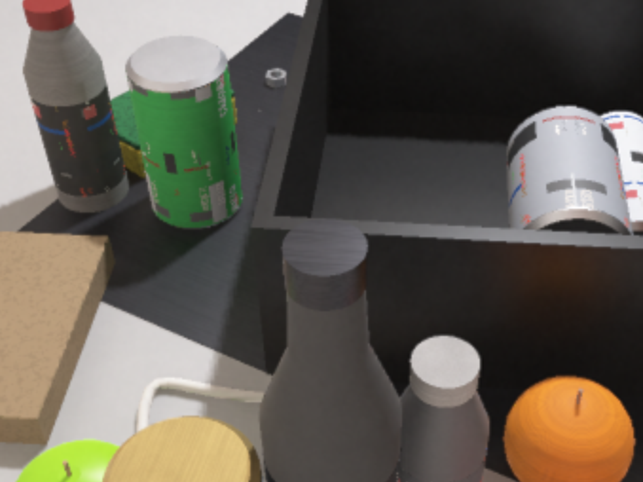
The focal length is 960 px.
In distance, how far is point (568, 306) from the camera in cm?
52.8

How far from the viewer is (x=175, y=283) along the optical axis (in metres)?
0.659

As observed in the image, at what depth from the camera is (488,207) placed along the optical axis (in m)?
0.706

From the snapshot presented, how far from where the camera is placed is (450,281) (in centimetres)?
52.6

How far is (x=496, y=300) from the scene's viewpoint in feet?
1.744

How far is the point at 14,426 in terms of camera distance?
55.0 cm

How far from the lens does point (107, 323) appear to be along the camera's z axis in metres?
0.633

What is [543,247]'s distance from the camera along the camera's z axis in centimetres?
50.2

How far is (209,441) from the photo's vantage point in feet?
1.344

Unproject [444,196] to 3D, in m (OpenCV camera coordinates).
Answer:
(0.093, -0.033, 0.717)

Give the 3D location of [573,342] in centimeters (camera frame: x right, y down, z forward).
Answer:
(14.7, 5.9, 54.7)

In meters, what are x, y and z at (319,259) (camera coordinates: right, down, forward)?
(-0.001, 0.006, 0.333)

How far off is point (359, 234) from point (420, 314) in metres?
0.213
